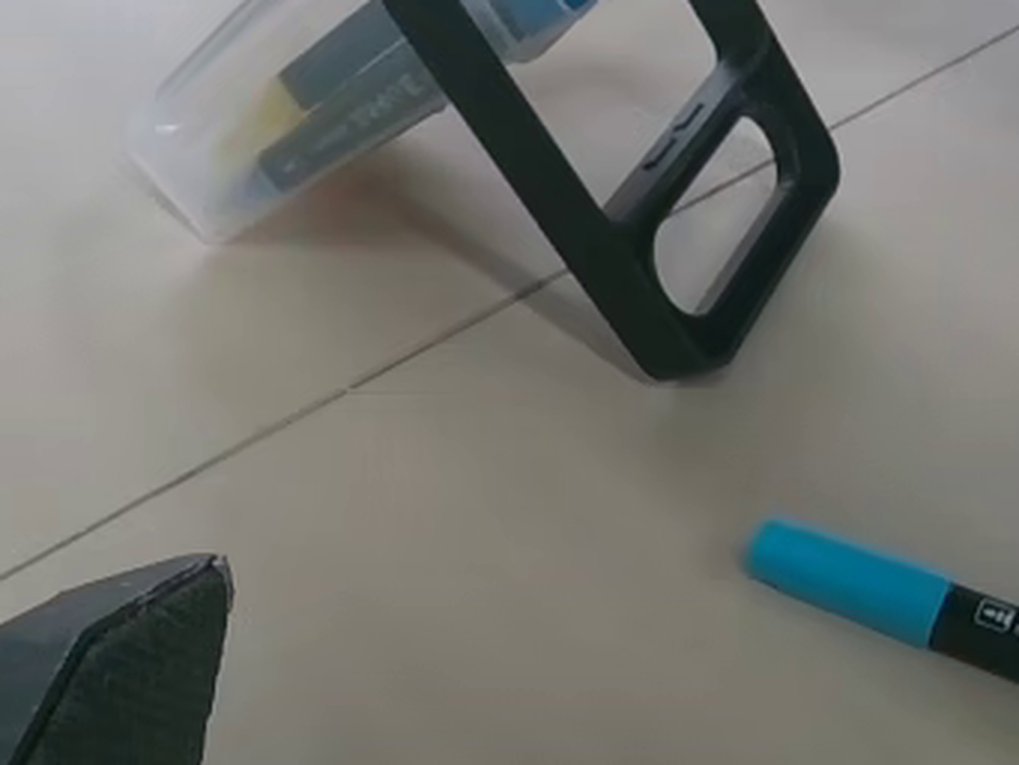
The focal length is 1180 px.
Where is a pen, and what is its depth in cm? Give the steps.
Location: (886, 593)
Endpoints: (902, 637), (928, 567)
Size in pixels = √((928 - 902)² + (637 - 567)²) = 75 px
Real size ≈ 1.3 cm
Distance = focal length · real size / size in pixels = 1180 · 1.3 / 75 = 20.5 cm
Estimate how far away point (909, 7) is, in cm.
32.5
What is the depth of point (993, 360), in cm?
23.1
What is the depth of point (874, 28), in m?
0.32
